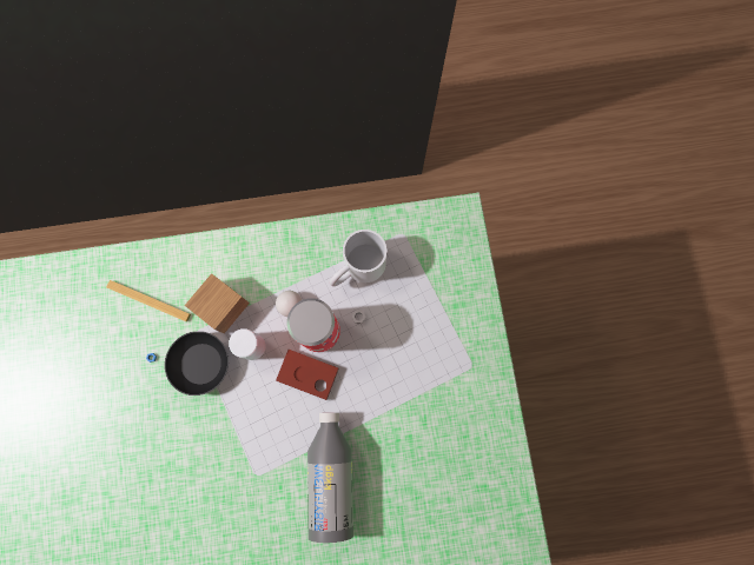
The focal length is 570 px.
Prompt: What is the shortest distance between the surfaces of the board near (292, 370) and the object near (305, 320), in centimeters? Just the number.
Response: 1.0

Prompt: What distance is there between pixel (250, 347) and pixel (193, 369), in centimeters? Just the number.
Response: 11.8

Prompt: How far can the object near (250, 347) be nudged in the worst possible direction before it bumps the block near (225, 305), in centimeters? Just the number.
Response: 2.7

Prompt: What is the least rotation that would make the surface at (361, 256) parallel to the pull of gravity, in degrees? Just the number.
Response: 90

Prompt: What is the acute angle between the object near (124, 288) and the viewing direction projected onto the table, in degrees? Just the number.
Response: 67

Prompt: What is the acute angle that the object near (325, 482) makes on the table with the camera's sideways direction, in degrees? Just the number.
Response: 88

